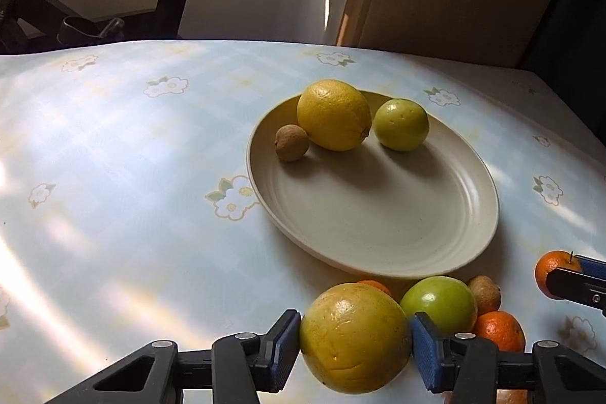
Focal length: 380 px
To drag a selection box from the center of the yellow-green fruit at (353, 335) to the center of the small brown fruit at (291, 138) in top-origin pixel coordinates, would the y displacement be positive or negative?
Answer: negative
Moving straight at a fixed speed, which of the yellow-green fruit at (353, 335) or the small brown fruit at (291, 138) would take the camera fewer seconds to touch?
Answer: the yellow-green fruit
